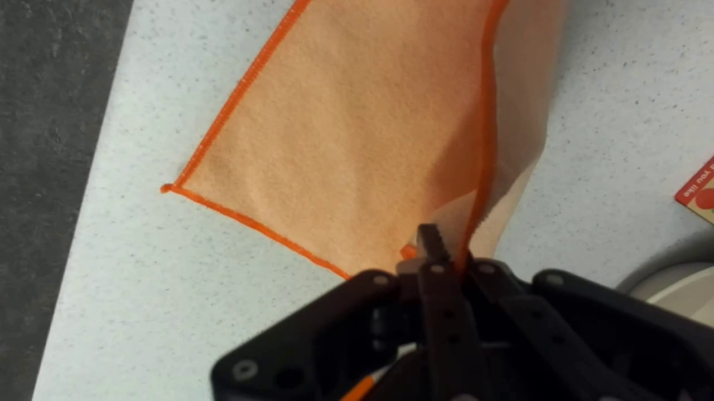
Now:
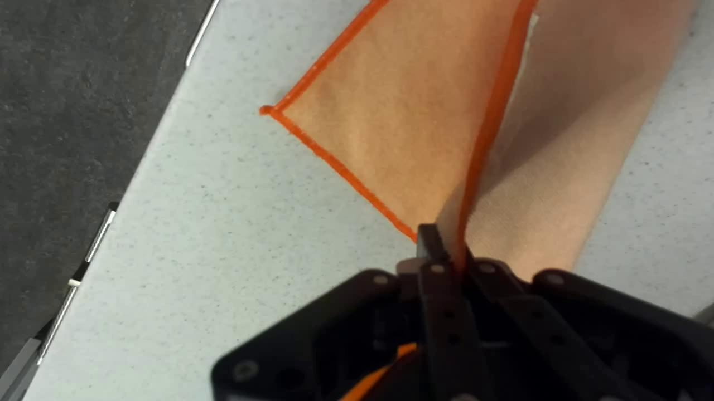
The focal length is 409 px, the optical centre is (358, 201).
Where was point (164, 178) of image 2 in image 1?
[96, 253]
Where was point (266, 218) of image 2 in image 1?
[196, 272]
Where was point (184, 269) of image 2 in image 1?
[134, 327]
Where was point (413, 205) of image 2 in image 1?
[324, 242]
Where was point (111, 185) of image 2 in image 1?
hidden
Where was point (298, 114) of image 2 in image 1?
[197, 185]
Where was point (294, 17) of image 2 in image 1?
[175, 107]
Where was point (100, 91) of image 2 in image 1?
[70, 145]
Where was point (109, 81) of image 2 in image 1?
[76, 134]
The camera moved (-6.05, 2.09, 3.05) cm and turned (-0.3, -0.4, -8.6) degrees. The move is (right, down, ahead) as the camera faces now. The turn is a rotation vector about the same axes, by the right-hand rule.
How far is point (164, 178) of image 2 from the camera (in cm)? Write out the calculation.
In image 1: (96, 253)
Lens distortion: small
Corrected for the turn = (96, 253) rotated by (0.3, 0.4, 8.6) degrees = (95, 211)
Parallax in x = 95 - 164 = -69 px
Pixels from centre = 95 - 358 = -263 px
Depth = (focal length * move right - pixels from centre * move ahead) / parallax = (409 * (-6.05) - (-263) * 3.05) / (-69) = (-2474.45 - (-802.15)) / (-69) = -1672.3 / (-69) = 24.2 cm
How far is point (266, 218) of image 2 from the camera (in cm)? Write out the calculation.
In image 1: (196, 272)
Lens distortion: small
Corrected for the turn = (196, 272) rotated by (0.3, 0.4, 8.6) degrees = (191, 245)
Parallax in x = 191 - 266 = -75 px
Pixels from centre = 191 - 358 = -167 px
Depth = (focal length * move right - pixels from centre * move ahead) / parallax = (409 * (-6.05) - (-167) * 3.05) / (-75) = (-2474.45 - (-509.35)) / (-75) = -1965.1 / (-75) = 26.2 cm
